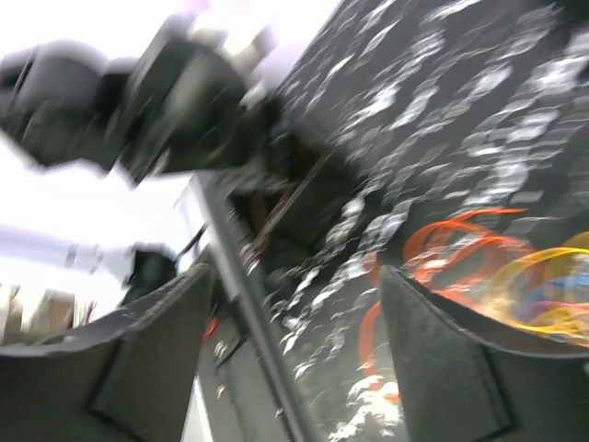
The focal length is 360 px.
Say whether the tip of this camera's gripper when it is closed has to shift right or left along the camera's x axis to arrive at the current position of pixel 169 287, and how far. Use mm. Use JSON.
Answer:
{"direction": "left", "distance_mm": 39}

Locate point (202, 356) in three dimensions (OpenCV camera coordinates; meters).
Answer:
(-0.140, 0.193, 0.527)

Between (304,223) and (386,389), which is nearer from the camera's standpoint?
(386,389)

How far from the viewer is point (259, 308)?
492 mm

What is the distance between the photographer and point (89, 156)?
0.255 metres

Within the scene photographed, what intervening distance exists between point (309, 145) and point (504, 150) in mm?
192

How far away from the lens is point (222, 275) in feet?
1.857

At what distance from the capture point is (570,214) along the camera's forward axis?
0.274 meters

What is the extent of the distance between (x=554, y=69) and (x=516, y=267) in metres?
0.183

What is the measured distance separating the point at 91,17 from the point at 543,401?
0.680 meters

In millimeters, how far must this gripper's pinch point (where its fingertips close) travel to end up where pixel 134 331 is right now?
77

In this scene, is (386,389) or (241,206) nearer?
(386,389)

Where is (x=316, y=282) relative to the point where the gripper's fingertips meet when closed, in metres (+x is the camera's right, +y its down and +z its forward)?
(0.023, 0.049, 0.281)

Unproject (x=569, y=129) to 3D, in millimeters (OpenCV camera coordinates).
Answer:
(223, -79, 294)

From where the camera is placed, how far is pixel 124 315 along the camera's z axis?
3.59 inches

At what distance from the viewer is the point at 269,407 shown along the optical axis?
41.3 centimetres

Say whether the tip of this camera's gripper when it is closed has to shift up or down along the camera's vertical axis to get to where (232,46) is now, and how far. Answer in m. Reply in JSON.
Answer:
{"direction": "up", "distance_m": 0.153}

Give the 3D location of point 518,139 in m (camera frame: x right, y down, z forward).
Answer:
(0.197, -0.076, 0.320)

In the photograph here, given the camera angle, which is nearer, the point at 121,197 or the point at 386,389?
the point at 386,389

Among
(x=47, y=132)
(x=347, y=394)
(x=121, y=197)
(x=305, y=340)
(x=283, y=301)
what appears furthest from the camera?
(x=121, y=197)

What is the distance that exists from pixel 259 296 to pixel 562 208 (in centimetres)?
35.5

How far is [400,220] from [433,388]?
29.9 centimetres

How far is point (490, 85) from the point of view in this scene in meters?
0.356

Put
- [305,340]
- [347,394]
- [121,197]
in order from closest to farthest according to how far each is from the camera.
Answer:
1. [347,394]
2. [305,340]
3. [121,197]

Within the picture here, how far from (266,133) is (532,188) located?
0.241 metres

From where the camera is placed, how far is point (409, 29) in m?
0.460

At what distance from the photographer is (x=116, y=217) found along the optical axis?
2.483 ft
